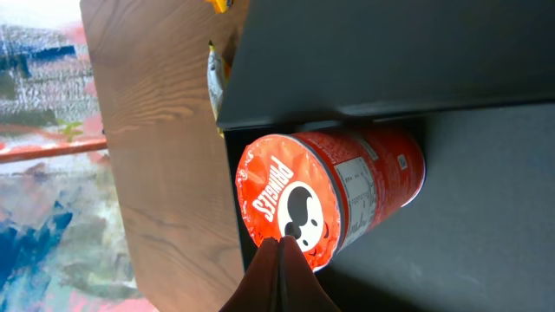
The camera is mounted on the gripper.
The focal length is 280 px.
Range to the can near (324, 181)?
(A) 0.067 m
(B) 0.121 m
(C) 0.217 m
B
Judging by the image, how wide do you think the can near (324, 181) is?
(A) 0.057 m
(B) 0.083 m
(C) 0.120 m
A
